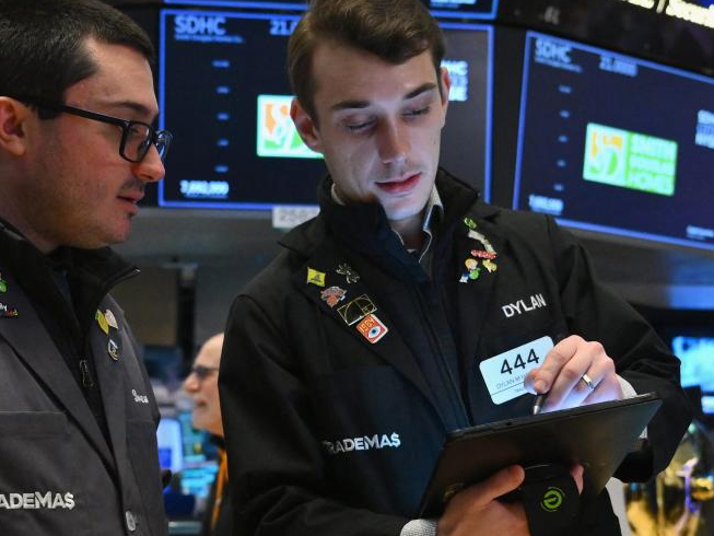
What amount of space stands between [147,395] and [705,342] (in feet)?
17.0

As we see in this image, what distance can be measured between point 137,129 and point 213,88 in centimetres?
282

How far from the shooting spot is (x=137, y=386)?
6.30ft

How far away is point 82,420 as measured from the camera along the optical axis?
166 centimetres

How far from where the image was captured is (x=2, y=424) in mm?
1549

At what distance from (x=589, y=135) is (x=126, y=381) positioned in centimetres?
337

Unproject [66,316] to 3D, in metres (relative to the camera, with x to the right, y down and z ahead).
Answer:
(-0.39, 0.06, 1.74)

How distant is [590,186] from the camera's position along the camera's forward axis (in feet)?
16.2

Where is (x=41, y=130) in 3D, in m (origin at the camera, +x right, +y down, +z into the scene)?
(-0.43, -0.19, 1.76)

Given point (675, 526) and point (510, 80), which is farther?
point (510, 80)

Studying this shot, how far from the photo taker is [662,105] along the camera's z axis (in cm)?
516

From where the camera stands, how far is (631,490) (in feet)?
12.9

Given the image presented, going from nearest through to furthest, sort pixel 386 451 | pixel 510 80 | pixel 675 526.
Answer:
pixel 386 451 < pixel 675 526 < pixel 510 80

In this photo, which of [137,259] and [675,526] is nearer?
[675,526]

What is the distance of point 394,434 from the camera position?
190cm

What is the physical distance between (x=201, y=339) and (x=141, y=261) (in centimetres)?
41

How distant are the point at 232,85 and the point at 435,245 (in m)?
2.71

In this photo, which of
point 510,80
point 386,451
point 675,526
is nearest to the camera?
point 386,451

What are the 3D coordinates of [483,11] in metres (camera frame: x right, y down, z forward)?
(0.45, -0.91, 4.76)

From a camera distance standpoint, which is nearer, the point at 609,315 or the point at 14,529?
the point at 14,529

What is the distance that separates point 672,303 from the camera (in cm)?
658

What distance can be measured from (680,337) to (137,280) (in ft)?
9.29

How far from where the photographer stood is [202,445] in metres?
5.44
